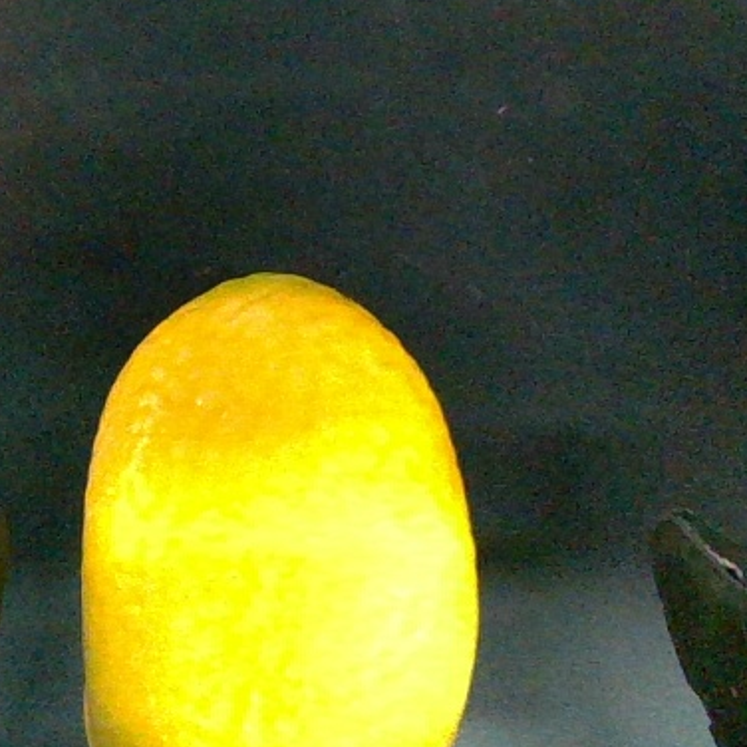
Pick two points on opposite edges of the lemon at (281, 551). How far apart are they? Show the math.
Real size ≈ 4.5 cm
Edges: (82, 551), (473, 551)
Size in pixels = 473 - 82 = 391 px
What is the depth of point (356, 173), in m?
0.161
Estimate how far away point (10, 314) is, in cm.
15.3
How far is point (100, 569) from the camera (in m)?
0.090
